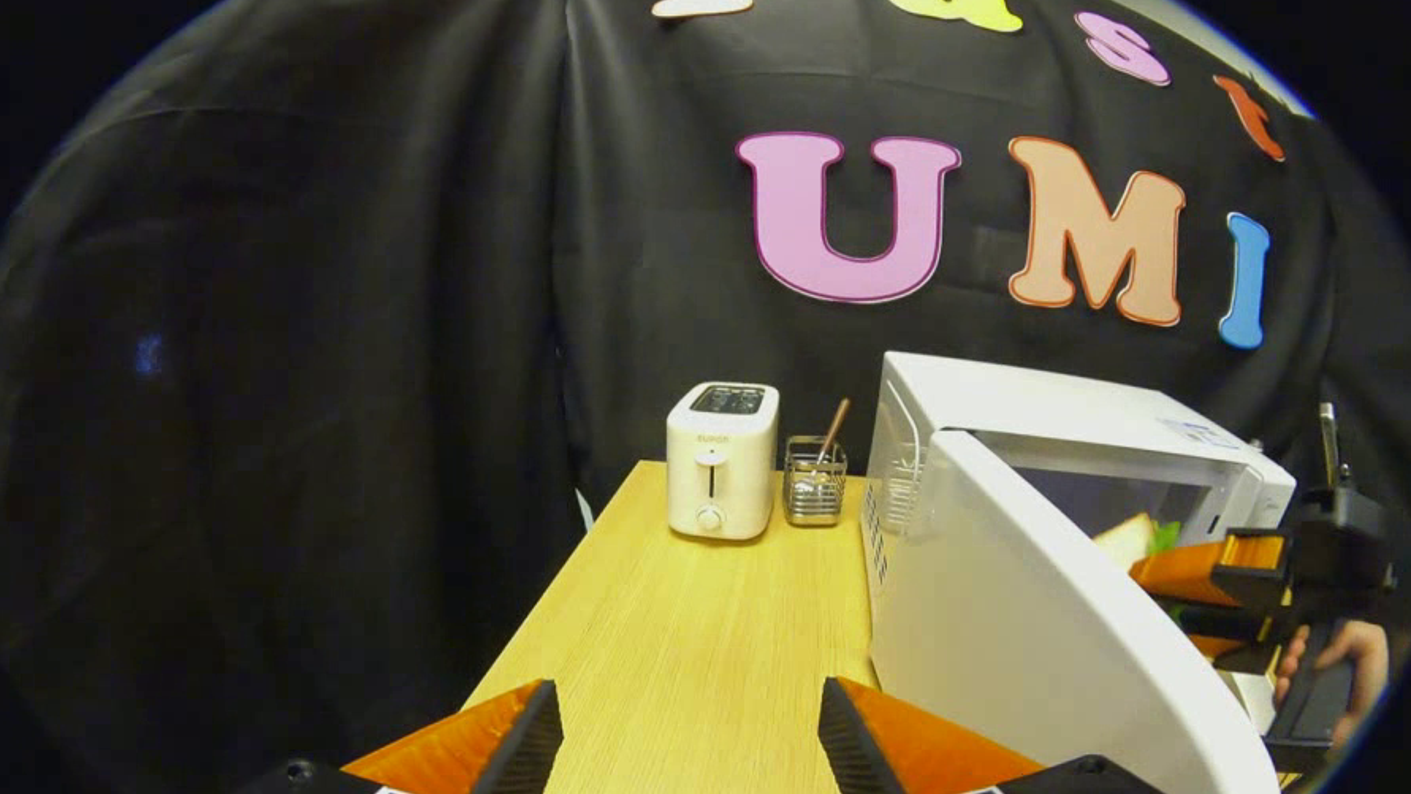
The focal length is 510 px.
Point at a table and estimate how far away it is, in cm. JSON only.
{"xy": [695, 648], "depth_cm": 42.3}
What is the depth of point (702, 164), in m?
0.619
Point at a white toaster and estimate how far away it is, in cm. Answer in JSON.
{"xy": [721, 482], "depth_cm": 55.3}
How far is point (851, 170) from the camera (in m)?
0.571
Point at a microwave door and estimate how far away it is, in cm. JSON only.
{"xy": [1058, 634], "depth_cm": 16.5}
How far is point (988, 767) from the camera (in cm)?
8.0
